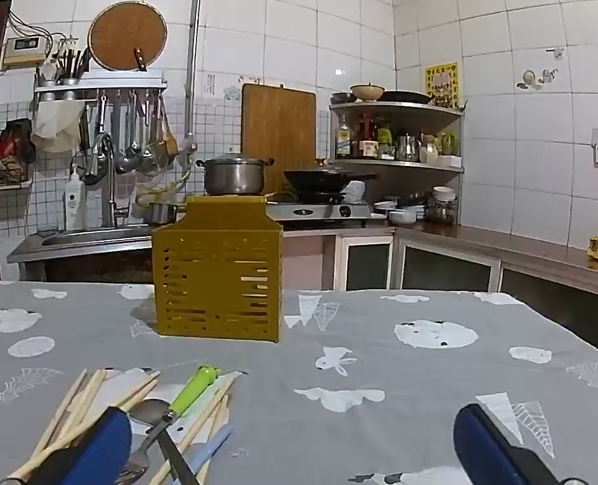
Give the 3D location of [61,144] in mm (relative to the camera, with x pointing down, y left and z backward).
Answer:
(-429, 952, -1347)

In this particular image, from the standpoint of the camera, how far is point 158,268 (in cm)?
44.2

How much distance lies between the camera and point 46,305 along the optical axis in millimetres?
518

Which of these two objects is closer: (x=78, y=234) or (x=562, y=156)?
(x=78, y=234)

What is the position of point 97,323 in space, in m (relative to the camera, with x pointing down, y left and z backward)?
(0.102, 0.267, -0.462)

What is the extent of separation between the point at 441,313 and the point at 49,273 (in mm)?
1180

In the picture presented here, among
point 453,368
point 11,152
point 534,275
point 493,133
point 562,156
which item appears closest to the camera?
point 453,368

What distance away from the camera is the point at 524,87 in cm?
163.7

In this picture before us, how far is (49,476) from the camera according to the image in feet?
0.193

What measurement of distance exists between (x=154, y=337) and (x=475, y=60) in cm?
217.1

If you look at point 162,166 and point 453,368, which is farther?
point 162,166

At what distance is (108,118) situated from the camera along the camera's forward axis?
1.503 m

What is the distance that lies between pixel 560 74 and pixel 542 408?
6.074 ft

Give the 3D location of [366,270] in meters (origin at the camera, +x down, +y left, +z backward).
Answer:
(0.120, -0.292, -1.682)

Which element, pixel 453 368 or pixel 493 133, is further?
pixel 493 133

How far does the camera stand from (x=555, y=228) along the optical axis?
1583 millimetres

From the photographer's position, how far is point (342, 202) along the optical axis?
1.736 meters

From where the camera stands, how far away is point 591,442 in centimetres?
22.3

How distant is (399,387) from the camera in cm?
34.0

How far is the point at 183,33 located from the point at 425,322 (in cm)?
178.1

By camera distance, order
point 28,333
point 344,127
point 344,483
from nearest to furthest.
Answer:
point 344,483 < point 28,333 < point 344,127

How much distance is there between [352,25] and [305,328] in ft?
7.439

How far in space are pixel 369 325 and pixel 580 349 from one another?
29.7cm
